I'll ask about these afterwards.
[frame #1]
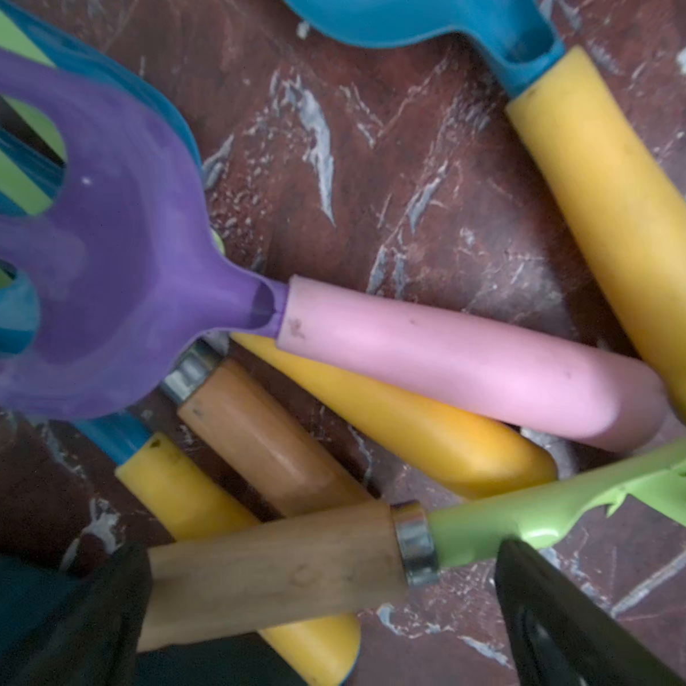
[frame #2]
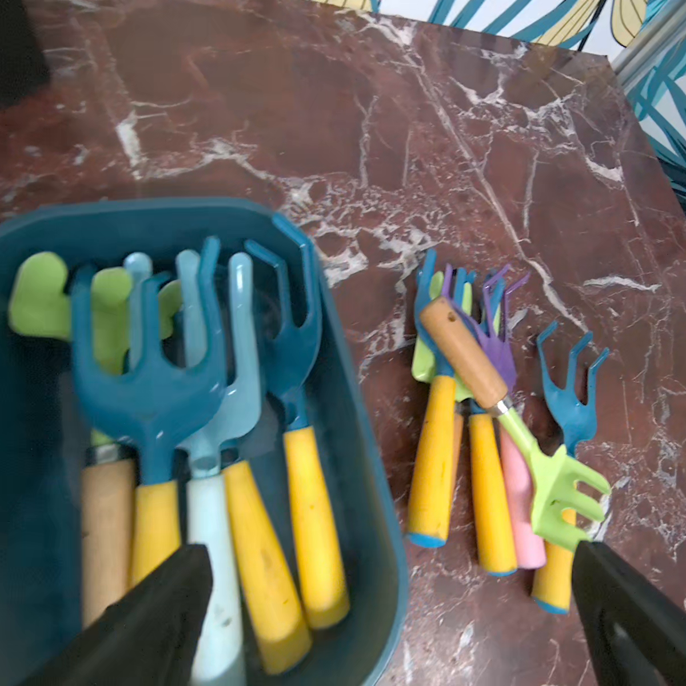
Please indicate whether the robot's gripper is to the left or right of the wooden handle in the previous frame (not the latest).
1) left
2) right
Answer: 2)
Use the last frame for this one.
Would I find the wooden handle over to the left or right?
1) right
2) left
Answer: 1)
